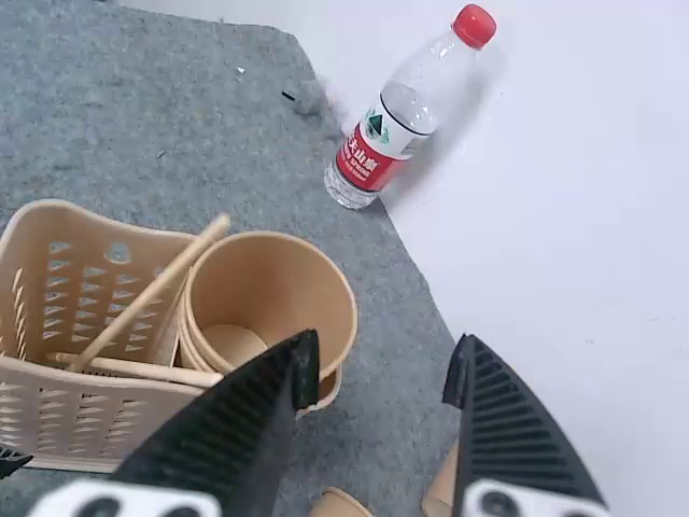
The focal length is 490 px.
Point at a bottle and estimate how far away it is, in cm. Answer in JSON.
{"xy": [405, 115], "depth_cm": 48.6}
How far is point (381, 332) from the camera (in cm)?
49.2
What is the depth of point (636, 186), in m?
0.386
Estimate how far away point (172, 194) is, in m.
0.454
